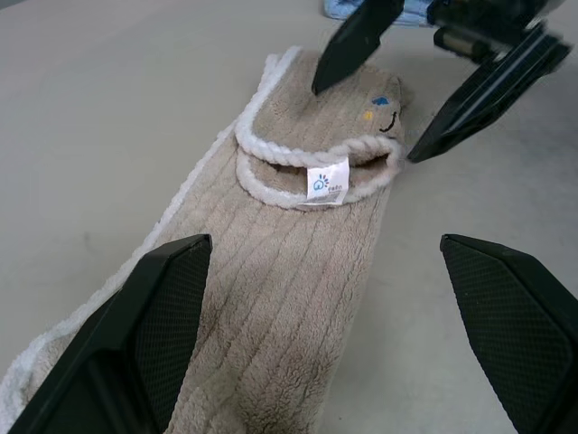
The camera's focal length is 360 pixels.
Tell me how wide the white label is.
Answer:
about 2.2 cm
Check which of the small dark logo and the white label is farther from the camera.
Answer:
the small dark logo
